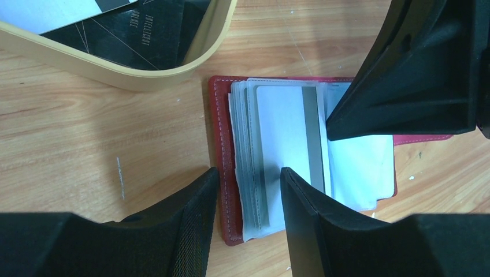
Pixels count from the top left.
### side-to-side offset of the black card near x=130, y=36 from fingertips
Should be 55 mm left.

### Does aligning the hand with the white credit card near x=38, y=15 involve moving right? Answer yes or no.
No

### What's the approach distance from the fingertips to the white credit card near x=38, y=15?
Close to 20 mm.

